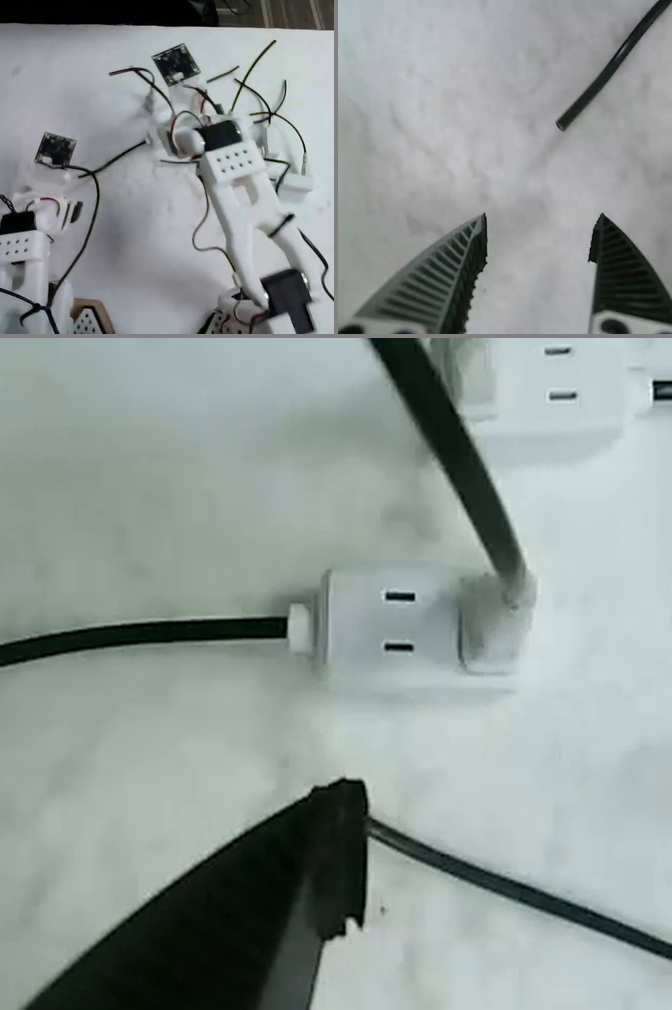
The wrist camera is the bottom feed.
What's the camera depth reading for the white outlet socket at (387, 622)?
A) 22.3 cm
B) 10.3 cm
C) 4.8 cm
D) 47.9 cm
A)

Is distance camera to the spot at (184, 399) smaller than 30 cm?
A) Yes
B) No
A)

distance from camera to the spot at (437, 699)?
A) 23.3 cm
B) 35.6 cm
A)

What distance separates the spot at (320, 745) from the white outlet socket at (387, 622)?
A) 1.7 cm
B) 3.4 cm
B)

